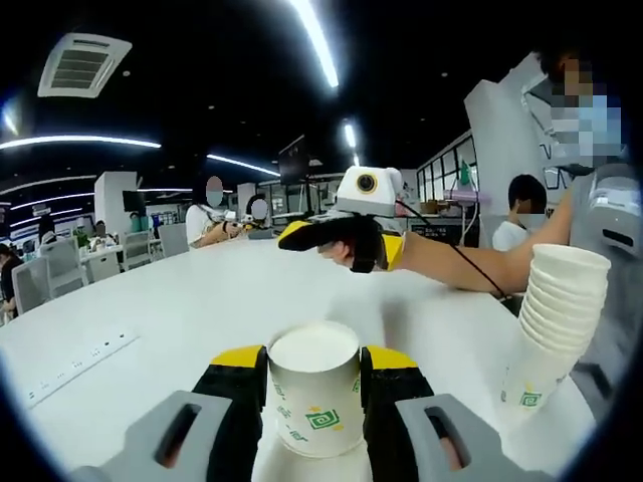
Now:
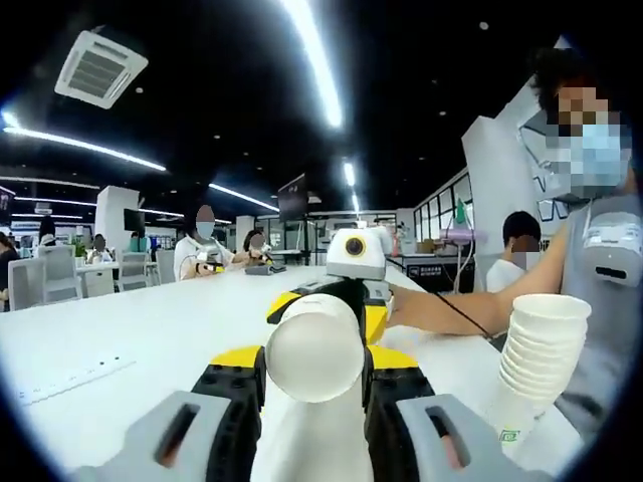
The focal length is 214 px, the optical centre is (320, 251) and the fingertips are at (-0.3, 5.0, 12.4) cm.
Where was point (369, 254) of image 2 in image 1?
[380, 191]
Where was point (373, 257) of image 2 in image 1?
[384, 194]
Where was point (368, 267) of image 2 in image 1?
[379, 204]
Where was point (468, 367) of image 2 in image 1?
[481, 327]
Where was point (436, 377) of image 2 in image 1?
[449, 334]
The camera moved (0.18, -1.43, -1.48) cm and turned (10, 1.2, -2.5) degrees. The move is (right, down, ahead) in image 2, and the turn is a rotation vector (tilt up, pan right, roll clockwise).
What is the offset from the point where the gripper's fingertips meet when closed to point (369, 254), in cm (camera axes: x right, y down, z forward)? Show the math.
Match in image 1: (380, 191)
Lens distortion: too large to triangulate
Depth by eye ≈ 25.7 cm
Right of the camera = (x − centre x) × depth / focal length = (369 − 320) × 25.7 / 214 = 5.9 cm
Down from the camera = (y − centre y) × depth / focal length = (254 − 251) × 25.7 / 214 = 0.4 cm
Offset = (right, down, depth) − fingertips = (5.9, 0.4, 25.7) − (-0.3, 5.0, 12.4) = (6.2, -4.6, 13.3) cm
Between the fingers? no
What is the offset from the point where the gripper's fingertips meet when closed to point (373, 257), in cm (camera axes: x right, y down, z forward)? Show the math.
Match in image 1: (384, 194)
Lens distortion: too large to triangulate
Depth by eye ≈ 25.5 cm
Right of the camera ≈ 6.5 cm
Down from the camera ≈ 0.7 cm
Offset = (right, down, depth) − fingertips = (6.5, 0.7, 25.5) − (-0.3, 5.0, 12.4) = (6.8, -4.3, 13.1) cm
Between the fingers? no
